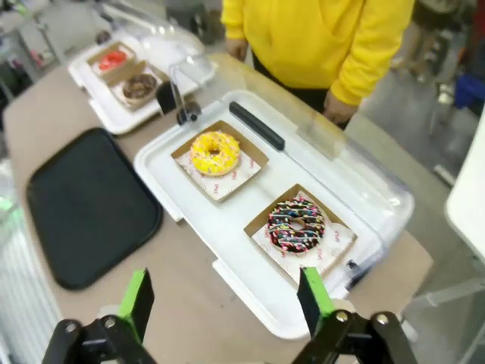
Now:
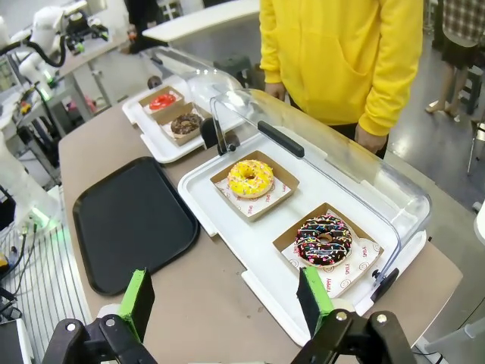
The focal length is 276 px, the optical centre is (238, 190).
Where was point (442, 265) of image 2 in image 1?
[414, 250]
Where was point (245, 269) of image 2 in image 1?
[216, 257]
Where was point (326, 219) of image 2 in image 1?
[299, 203]
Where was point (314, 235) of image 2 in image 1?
[286, 221]
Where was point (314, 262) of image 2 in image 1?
[288, 249]
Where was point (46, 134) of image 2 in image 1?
out of view
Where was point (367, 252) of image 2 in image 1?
[339, 237]
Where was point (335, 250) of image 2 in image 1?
[308, 238]
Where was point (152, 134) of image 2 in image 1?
[102, 99]
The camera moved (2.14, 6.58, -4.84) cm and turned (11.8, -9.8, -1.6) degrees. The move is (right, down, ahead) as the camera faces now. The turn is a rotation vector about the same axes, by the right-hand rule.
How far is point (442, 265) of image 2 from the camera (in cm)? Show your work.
Same point in image 1: (414, 250)
Lens distortion: too large to triangulate
Depth by eye ~ 38.4 cm
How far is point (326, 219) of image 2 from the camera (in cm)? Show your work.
Same point in image 1: (299, 203)
Lens distortion: small
Corrected for the turn = (299, 203) rotated by (-11.8, 9.8, 1.6) degrees = (353, 267)
Parallax in y = 267 - 219 = 48 px
Pixels from centre = 267 - 190 = 77 px
Depth = (focal length * move down - pixels from centre * move ahead) / parallax = (276 * 6.58 - 77 * (-4.84)) / 48 = (1816.08 - (-372.68)) / 48 = 2188.76 / 48 = 45.6 cm
